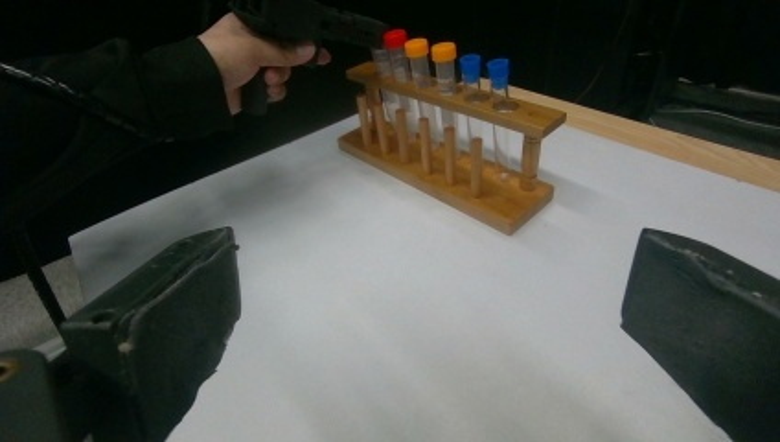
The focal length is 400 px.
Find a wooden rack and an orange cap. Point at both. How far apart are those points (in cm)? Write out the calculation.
Wooden rack: at (499, 197), depth ≈ 35.1 cm
Orange cap: at (442, 50), depth ≈ 34.2 cm
Offset across the image ≈ 13.6 cm
Depth offset = 35.1 - 34.2 = 0.9 cm
Distance = sqrt(offset across the image^2 + depth offset^2) = sqrt(13.6^2 + 0.9^2) = 13.6 cm
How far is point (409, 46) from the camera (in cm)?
36.2
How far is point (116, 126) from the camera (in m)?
0.292
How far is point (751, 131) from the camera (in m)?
1.489
